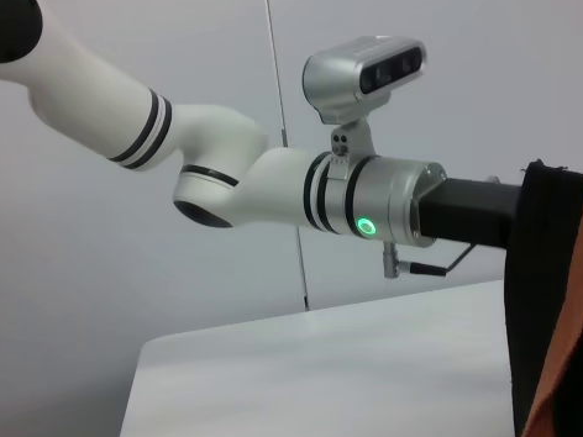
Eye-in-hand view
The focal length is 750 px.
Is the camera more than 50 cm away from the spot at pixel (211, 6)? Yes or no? yes
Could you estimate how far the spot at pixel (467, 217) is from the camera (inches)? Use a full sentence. Looking through the camera, the spot at pixel (467, 217) is about 19.0 in away.
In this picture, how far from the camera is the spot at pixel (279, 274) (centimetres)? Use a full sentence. From the viewpoint of this photo, the spot at pixel (279, 274) is 87.5 cm away.
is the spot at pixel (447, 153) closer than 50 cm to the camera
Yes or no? no
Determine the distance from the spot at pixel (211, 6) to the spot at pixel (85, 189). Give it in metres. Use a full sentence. In the real scene, the spot at pixel (211, 6) and the spot at pixel (85, 189) are separated by 0.243 m, point to point.
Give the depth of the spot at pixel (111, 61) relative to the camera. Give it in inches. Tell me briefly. The depth of the spot at pixel (111, 61) is 32.2 in.
